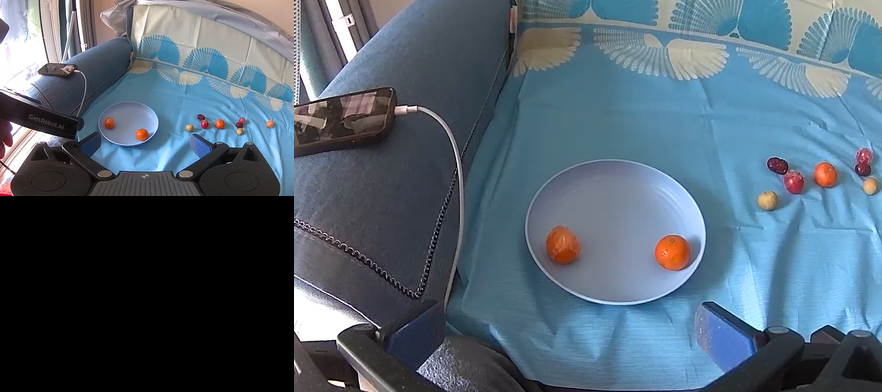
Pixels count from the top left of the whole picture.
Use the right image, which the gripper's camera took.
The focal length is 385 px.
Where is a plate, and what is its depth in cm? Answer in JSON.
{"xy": [616, 176], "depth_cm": 48.3}
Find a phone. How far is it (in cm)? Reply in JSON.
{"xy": [326, 123], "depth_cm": 31.6}
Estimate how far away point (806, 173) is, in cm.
50.3
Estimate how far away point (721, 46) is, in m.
0.707
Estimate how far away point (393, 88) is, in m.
0.378
